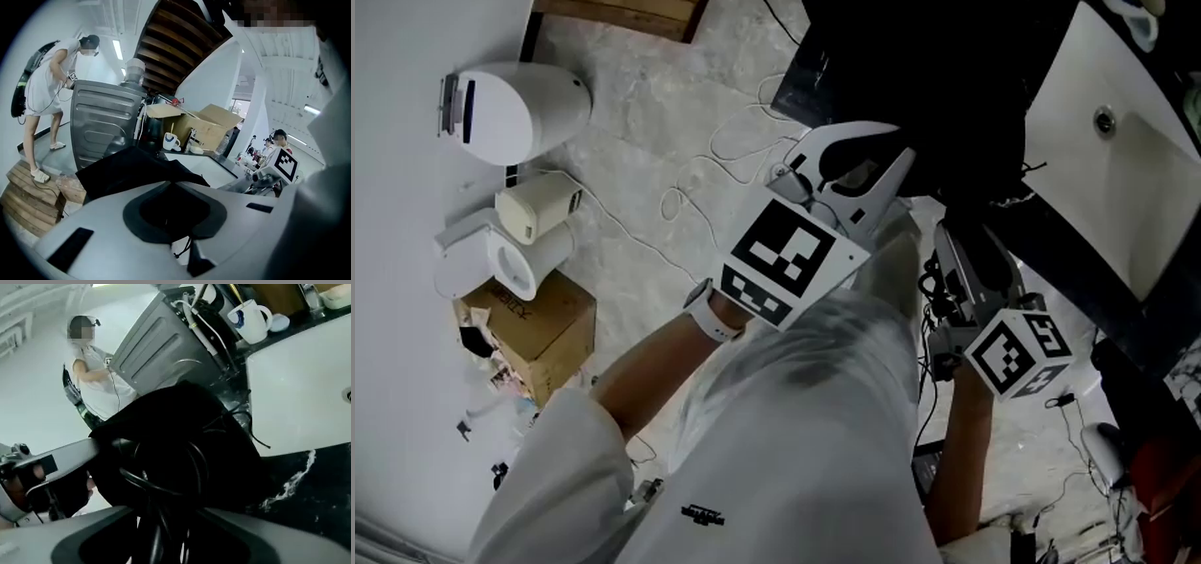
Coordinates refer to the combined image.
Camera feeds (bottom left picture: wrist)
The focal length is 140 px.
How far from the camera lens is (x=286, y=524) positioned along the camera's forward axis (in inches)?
3.60

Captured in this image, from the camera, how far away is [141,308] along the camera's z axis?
297.9 cm

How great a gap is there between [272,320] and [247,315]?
0.210ft

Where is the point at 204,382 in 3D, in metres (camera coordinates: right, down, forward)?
(0.080, -0.113, 0.387)

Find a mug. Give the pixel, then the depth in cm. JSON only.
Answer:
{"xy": [250, 319], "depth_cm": 28.0}

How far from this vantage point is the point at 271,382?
0.222 meters

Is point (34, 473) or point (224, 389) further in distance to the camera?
point (224, 389)

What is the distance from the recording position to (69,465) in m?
0.128

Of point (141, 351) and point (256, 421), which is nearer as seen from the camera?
point (256, 421)

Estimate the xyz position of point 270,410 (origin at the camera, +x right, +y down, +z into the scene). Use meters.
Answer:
(0.133, -0.019, 0.188)

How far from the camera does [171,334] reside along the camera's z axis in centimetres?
57.4

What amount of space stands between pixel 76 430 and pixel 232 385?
1.966 m

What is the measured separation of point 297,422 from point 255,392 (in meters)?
0.098

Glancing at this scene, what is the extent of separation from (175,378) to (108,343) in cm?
226.7

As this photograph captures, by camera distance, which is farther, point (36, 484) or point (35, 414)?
point (35, 414)

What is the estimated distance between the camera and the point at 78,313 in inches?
76.42

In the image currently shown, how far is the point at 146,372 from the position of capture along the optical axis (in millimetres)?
773

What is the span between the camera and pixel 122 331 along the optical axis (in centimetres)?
250.4
